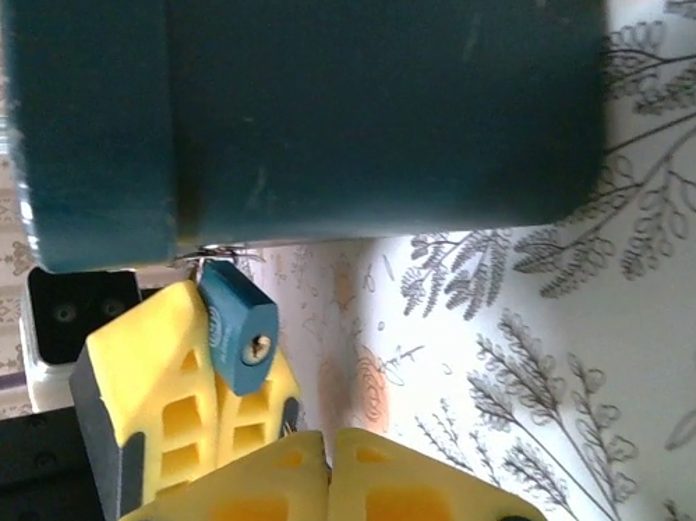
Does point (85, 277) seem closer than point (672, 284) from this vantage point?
No

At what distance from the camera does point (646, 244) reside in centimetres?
7.6

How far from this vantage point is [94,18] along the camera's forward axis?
0.059 m

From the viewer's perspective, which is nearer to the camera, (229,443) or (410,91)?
(410,91)

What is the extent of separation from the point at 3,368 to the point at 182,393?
697 mm

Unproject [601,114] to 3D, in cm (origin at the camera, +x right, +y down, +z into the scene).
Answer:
(3.7, -2.1, 8.0)

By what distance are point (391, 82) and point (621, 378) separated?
0.055 metres

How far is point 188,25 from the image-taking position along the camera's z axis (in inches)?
2.46

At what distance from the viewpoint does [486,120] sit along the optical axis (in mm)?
75

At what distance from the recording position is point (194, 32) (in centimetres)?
6.3

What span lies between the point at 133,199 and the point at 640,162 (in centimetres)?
6.7

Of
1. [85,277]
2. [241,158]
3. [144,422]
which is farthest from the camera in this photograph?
[85,277]

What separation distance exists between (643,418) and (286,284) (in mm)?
198

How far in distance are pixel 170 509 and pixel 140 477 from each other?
77 millimetres

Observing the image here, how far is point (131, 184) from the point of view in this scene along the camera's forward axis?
2.51 inches

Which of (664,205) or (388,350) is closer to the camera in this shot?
(664,205)

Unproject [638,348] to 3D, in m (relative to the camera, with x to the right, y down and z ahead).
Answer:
(0.041, 0.013, 0.079)

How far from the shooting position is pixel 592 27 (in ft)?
0.256

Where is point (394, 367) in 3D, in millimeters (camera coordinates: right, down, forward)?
(13, 30, 156)

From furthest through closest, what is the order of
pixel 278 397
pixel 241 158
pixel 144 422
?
pixel 278 397 → pixel 144 422 → pixel 241 158

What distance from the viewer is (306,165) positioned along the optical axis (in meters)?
0.069

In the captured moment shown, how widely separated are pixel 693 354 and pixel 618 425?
18 millimetres

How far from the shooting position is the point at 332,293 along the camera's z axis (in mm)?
201
